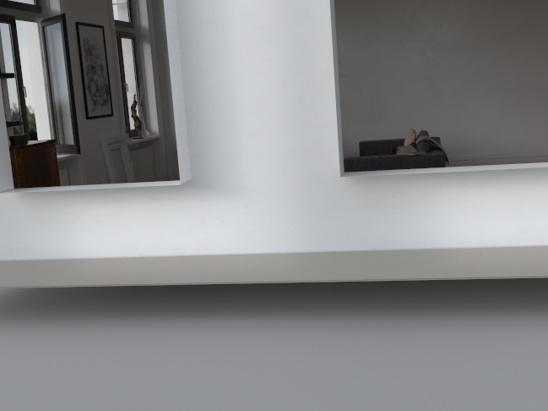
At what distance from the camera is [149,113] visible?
43.2 feet

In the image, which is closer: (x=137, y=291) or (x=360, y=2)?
(x=137, y=291)

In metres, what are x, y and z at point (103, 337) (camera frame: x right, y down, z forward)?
(-1.46, 1.12, 6.39)

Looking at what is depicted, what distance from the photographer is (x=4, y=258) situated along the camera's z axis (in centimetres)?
671

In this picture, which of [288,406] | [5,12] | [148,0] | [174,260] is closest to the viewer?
[288,406]

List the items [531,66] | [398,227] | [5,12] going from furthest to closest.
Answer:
[531,66] → [5,12] → [398,227]

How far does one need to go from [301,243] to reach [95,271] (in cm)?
185

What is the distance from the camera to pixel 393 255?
603cm

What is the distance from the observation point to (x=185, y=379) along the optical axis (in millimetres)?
5311

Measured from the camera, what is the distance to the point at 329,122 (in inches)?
234

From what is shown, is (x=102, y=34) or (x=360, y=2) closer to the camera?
(x=102, y=34)

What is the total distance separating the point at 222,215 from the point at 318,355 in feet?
4.76

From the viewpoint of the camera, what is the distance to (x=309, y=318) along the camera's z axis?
6.49m

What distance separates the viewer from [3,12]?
888 centimetres

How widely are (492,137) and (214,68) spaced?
7521 mm

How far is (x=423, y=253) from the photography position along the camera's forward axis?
598 centimetres

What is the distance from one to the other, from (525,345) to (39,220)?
13.6ft

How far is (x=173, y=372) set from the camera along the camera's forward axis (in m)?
5.46

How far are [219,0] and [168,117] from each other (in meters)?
7.55

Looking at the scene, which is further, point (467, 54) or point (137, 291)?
point (467, 54)

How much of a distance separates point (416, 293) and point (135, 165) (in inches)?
262

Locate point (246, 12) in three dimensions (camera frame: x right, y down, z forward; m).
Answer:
(-0.22, -1.53, 5.93)

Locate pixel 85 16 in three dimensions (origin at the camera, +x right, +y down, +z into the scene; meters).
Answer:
(-2.64, -2.64, 10.46)
